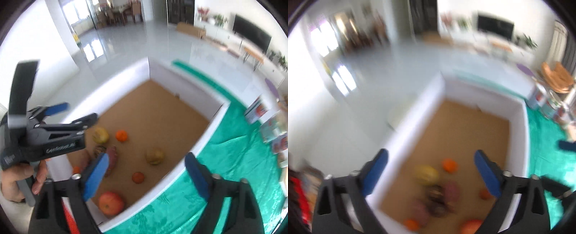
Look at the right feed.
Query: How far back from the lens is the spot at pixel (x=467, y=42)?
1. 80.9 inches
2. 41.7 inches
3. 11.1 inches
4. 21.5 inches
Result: 1
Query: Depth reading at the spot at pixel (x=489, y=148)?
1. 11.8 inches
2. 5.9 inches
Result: 1
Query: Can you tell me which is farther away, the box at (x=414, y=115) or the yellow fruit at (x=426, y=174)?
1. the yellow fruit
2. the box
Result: 2
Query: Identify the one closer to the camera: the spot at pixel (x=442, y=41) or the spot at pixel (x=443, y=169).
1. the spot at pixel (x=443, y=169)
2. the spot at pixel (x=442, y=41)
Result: 1
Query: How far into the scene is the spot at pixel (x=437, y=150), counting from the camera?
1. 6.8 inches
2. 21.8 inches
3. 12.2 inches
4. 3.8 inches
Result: 3
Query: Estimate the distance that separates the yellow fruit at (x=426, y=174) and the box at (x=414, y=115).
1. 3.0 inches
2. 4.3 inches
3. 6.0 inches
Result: 3
